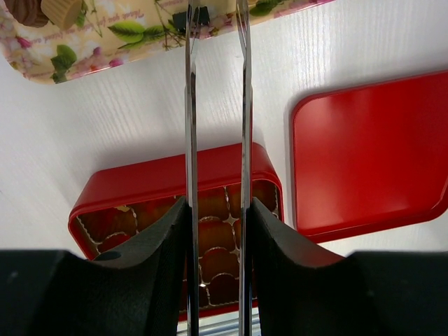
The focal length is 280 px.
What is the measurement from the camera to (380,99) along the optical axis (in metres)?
0.253

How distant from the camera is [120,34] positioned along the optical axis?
0.204 meters

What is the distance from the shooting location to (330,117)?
0.849 feet

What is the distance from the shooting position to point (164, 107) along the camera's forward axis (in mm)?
241

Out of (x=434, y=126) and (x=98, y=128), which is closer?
(x=98, y=128)

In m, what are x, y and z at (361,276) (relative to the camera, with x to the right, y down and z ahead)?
(0.017, 0.013, 0.034)

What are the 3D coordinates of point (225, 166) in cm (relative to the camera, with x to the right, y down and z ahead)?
(0.0, -0.3, 23.6)

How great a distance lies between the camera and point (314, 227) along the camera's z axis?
13.26 inches

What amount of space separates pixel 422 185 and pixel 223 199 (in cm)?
24.1

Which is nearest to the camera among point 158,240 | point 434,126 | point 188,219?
point 158,240

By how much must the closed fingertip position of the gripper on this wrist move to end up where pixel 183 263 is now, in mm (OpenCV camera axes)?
(-13, 18, -41)

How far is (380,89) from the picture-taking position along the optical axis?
24.8 cm

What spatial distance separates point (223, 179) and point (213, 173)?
0.55 inches

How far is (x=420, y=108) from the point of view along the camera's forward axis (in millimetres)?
262

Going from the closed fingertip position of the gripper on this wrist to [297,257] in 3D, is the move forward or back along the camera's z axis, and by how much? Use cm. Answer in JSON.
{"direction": "back", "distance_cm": 8.0}

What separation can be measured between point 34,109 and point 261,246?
0.235 metres

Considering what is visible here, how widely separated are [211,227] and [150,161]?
87 mm

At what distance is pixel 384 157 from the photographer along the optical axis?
28.9cm

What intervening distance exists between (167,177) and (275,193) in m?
0.094

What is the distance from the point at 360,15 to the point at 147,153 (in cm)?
21.6

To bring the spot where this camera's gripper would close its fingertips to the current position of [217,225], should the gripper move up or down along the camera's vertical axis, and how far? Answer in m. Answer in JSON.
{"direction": "down", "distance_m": 0.036}

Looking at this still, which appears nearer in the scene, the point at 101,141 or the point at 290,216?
the point at 101,141

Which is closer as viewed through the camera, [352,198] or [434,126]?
[434,126]

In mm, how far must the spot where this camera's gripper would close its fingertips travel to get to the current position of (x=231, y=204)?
101

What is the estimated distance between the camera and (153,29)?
0.671 feet

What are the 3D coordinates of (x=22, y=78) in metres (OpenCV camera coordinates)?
(-0.161, -0.073, 0.217)

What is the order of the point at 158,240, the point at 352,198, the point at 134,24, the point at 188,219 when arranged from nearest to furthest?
the point at 158,240 < the point at 188,219 < the point at 134,24 < the point at 352,198
